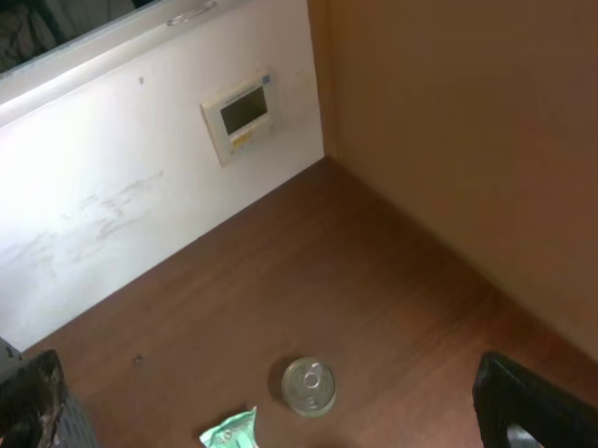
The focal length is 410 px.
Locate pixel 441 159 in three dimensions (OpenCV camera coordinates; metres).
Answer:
(0.205, -0.093, 0.599)

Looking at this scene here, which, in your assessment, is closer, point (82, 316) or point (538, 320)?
point (538, 320)

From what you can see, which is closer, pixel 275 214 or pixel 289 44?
pixel 289 44

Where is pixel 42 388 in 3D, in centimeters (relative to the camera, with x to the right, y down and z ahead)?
(-5.5, 3.5, 8.2)

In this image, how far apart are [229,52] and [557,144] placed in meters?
0.42

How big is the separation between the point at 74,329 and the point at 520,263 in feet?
2.38

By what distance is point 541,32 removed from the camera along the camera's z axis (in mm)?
386

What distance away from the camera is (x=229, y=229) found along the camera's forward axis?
0.78m

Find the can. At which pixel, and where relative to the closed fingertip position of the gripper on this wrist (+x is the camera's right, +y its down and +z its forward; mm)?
(309, 385), offset (21, 190, 470)

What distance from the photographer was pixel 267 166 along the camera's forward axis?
0.77 meters

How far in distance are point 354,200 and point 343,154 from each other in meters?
0.10

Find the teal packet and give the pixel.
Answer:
(232, 434)

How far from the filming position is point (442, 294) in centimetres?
66.2

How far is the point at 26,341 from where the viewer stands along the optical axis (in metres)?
0.67

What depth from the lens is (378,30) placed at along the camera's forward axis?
550 mm

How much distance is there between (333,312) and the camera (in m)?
0.66

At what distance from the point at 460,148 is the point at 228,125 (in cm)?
34.3

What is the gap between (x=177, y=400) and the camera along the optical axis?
1.962ft

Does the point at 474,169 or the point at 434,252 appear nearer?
the point at 474,169
